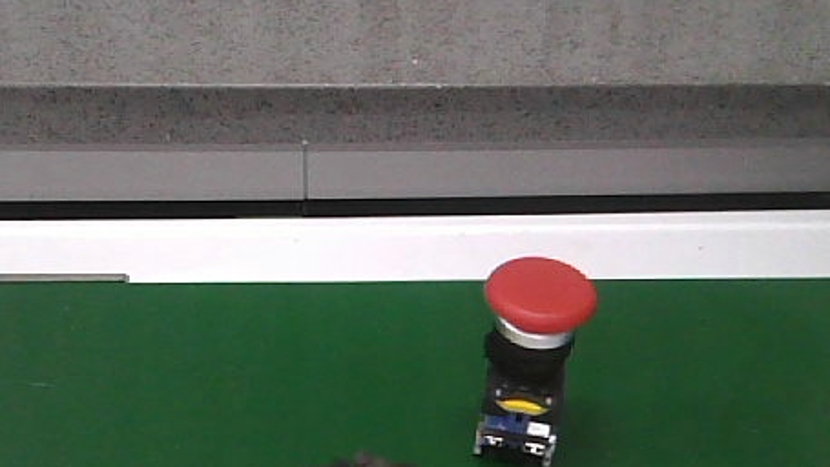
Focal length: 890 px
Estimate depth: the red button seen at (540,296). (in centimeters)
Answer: approximately 32 cm
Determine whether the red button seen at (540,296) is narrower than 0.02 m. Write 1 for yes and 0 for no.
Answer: 0
